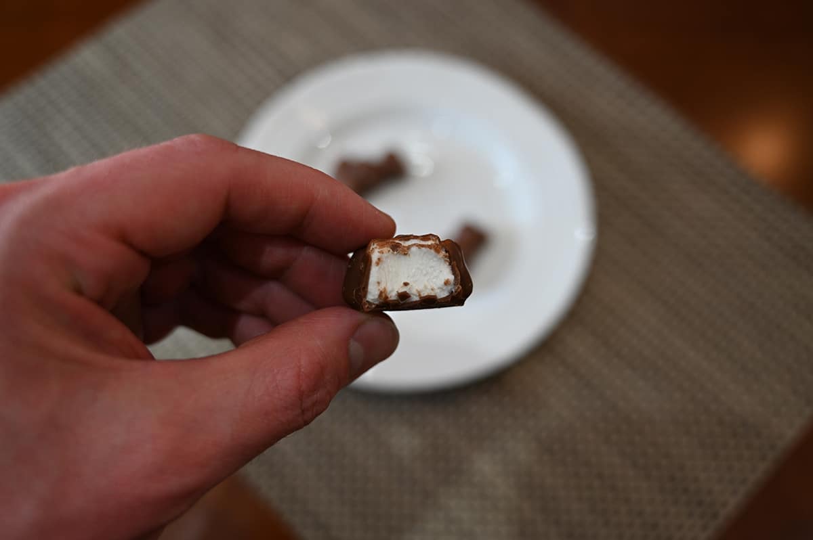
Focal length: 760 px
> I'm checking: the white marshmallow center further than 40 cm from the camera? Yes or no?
no
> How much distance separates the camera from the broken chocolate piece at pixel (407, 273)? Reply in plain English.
The picture puts the broken chocolate piece at pixel (407, 273) at a depth of 15.3 cm.
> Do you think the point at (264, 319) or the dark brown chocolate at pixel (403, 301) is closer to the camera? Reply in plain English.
Comparing the point at (264, 319) with the dark brown chocolate at pixel (403, 301), the nearer to the camera is the dark brown chocolate at pixel (403, 301).
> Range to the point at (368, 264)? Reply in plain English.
The distance between the lens and the point at (368, 264) is 15.2 cm.
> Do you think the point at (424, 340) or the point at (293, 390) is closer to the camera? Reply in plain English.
In the depth comparison of the point at (424, 340) and the point at (293, 390), the closer one is the point at (293, 390).
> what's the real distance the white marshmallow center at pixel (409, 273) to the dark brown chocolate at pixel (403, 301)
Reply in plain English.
The distance separating the white marshmallow center at pixel (409, 273) and the dark brown chocolate at pixel (403, 301) is roughly 0.6 cm.
